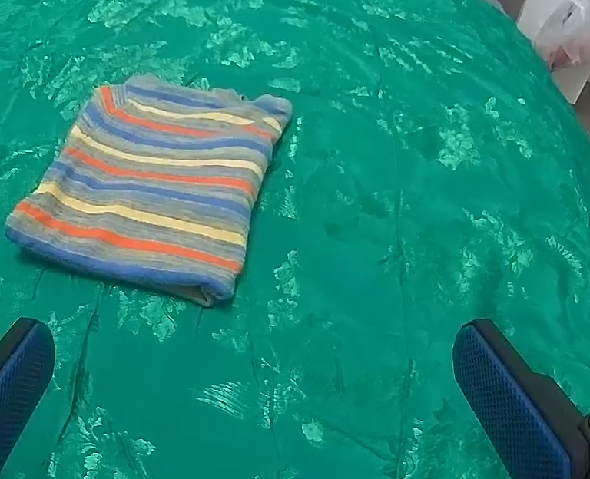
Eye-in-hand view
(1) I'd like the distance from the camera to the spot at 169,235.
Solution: Estimated at 0.350 m.
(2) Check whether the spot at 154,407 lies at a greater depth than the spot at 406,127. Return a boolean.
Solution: False
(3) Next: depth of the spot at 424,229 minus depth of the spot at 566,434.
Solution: Depth difference is 0.360 m.
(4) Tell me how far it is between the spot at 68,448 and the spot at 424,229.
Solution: approx 0.347 m
